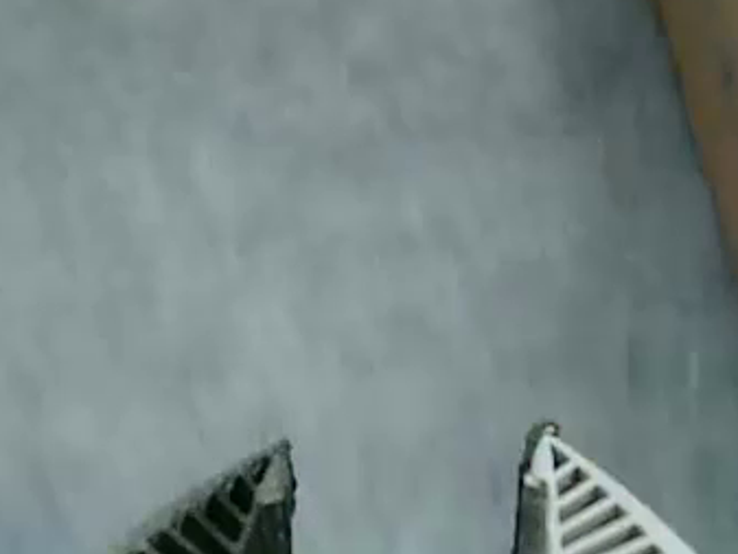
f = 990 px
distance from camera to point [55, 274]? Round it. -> 10 inches
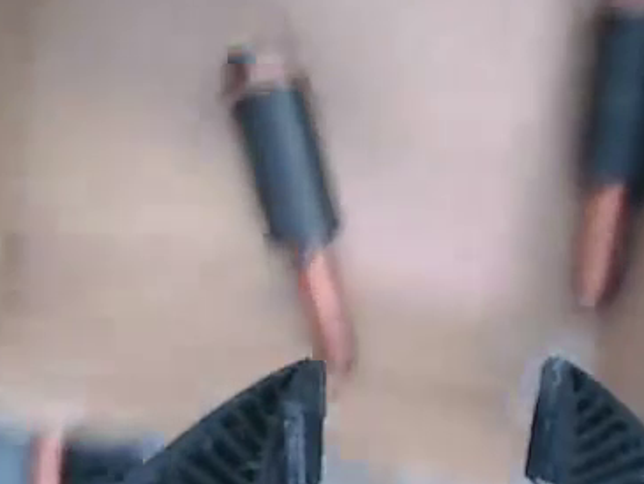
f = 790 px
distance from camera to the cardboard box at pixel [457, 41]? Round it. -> 7 inches
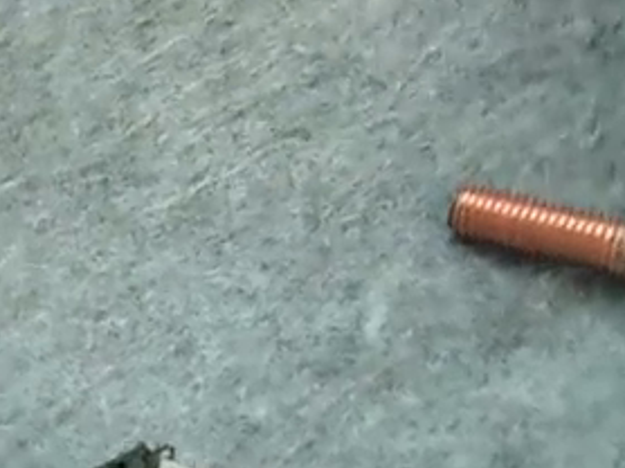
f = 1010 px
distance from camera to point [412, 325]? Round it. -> 7 inches
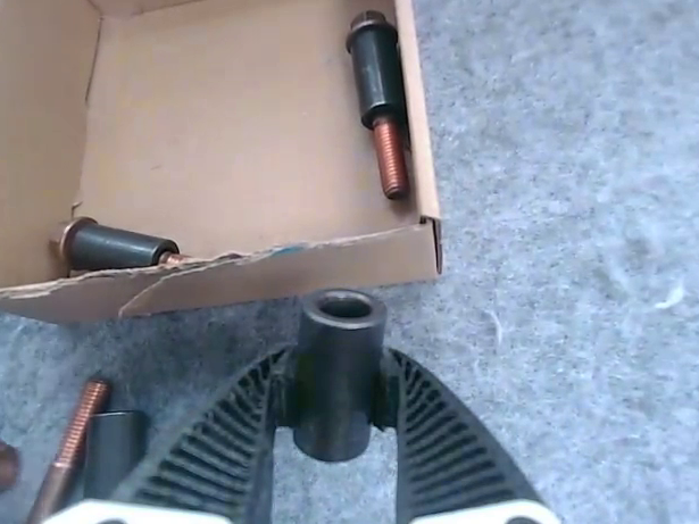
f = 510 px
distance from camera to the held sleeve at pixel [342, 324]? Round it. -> 4 inches
